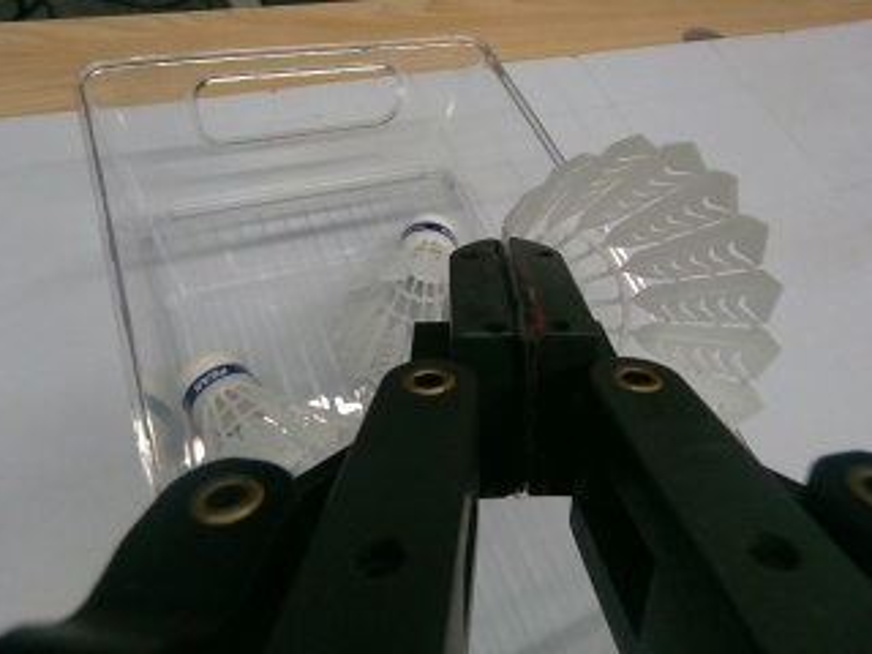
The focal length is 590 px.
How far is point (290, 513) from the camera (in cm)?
6.1
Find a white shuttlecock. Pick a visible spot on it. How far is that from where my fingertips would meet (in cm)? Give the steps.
Where the fingertips would meet: at (495, 301), depth ≈ 10.8 cm
White shuttlecock: at (401, 301), depth ≈ 24.4 cm
Ahead = object depth - fingertip depth = 24.4 - 10.8 = 13.6 cm
Right of the fingertips ≈ -3.3 cm
Down from the fingertips ≈ -0.6 cm
Total distance = sqrt(ahead^2 + right^2 + down^2) = sqrt(13.6^2 + (-3.3)^2 + (-0.6)^2) = 14.0 cm
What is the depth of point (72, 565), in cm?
19.1
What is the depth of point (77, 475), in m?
0.20
